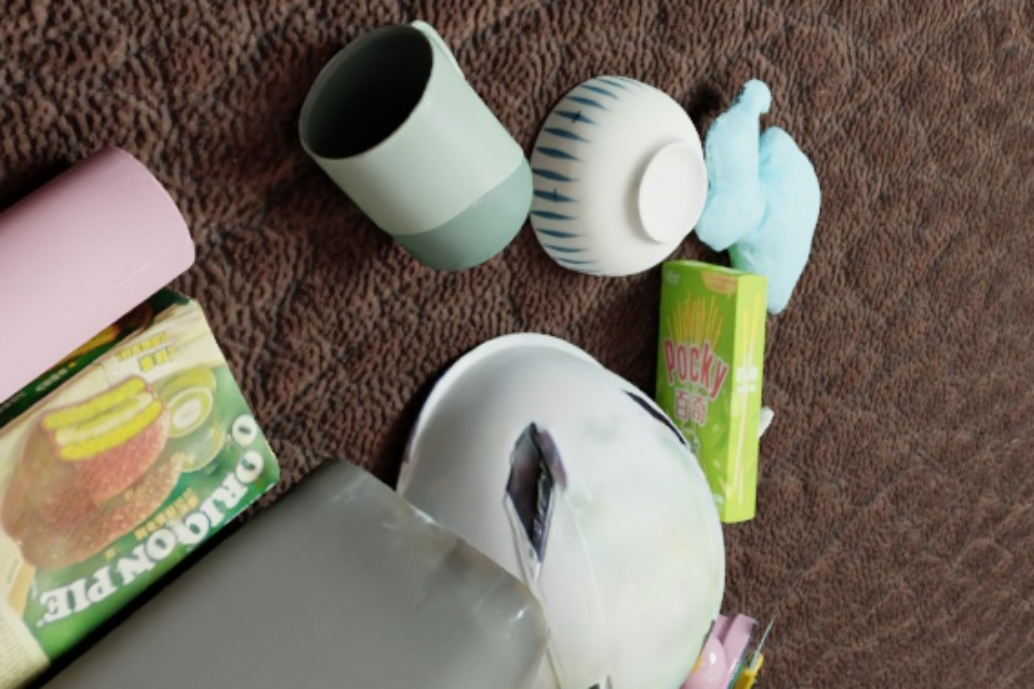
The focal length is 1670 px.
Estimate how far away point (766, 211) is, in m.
1.058
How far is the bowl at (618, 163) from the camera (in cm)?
98.2
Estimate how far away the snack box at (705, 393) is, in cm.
106.8
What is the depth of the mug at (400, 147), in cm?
85.8
